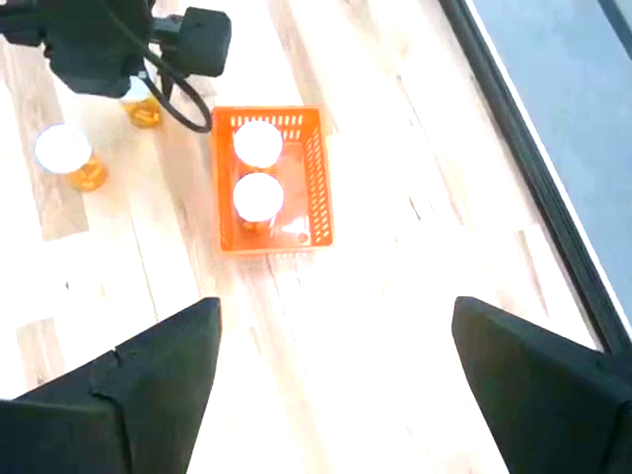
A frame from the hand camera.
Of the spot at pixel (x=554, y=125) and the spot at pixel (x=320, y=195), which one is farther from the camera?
spot at pixel (x=554, y=125)
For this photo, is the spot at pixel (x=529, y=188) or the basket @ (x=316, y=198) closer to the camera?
basket @ (x=316, y=198)
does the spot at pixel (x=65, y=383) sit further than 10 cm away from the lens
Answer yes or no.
No
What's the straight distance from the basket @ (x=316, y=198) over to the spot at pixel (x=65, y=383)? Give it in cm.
39.5
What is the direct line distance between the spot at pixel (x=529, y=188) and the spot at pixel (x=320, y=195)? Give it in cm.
26.6
